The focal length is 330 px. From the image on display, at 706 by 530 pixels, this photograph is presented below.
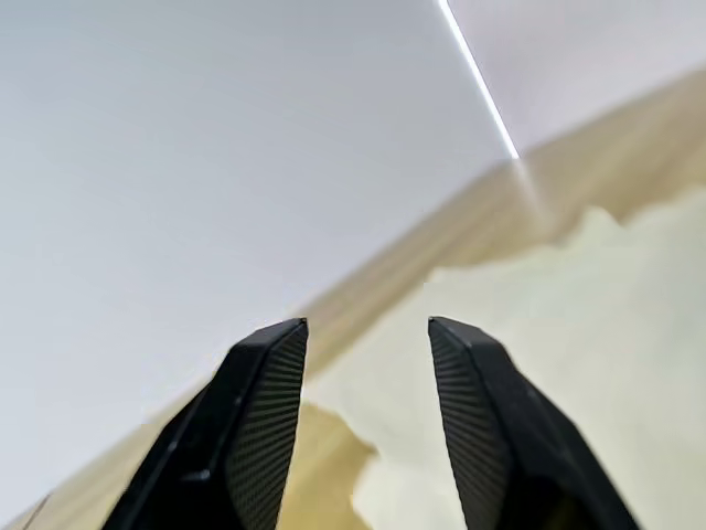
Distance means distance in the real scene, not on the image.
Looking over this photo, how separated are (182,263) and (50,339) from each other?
0.695 feet

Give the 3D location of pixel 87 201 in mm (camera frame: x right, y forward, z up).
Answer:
(-412, 511, 131)

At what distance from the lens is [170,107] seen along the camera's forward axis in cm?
56.3

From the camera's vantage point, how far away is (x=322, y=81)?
2.322ft

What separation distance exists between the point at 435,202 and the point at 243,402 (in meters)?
0.848

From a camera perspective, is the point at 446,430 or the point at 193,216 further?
the point at 193,216

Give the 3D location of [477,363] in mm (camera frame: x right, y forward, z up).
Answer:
(24, 68, -16)

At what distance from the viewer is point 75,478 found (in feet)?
1.644

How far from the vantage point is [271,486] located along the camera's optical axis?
70mm

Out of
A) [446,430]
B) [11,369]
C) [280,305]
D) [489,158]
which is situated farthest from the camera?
[489,158]

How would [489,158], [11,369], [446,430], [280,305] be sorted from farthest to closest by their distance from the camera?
[489,158] → [280,305] → [11,369] → [446,430]

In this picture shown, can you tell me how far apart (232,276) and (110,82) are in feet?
1.159

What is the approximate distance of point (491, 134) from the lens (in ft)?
3.054

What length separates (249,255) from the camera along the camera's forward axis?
64.4 cm

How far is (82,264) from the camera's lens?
0.510 metres

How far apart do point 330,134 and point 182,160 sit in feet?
0.991

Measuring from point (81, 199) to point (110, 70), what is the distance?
20.9 centimetres

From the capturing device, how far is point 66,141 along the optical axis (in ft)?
1.623

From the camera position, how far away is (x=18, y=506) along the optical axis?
475 millimetres

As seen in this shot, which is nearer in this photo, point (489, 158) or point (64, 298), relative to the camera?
point (64, 298)

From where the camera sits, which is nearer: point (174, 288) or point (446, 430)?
point (446, 430)

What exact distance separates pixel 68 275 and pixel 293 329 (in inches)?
23.08

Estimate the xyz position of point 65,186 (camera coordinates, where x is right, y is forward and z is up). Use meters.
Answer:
(-0.434, 0.496, 0.151)
